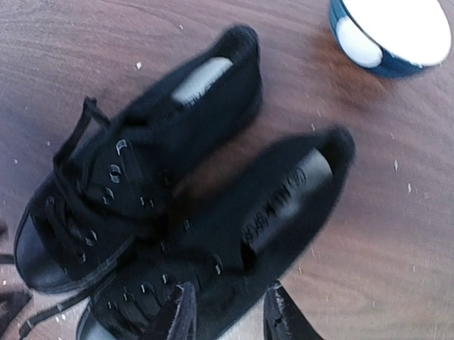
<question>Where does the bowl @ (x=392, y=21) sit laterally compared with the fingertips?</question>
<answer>12.4 centimeters to the right</answer>
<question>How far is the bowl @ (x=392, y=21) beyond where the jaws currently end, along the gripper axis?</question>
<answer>approx. 11.9 centimeters</answer>
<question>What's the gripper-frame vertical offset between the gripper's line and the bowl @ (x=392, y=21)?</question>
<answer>11.5 centimeters up</answer>
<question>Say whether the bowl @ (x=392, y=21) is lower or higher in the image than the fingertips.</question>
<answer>higher</answer>
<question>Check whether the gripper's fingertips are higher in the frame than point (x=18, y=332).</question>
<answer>yes</answer>
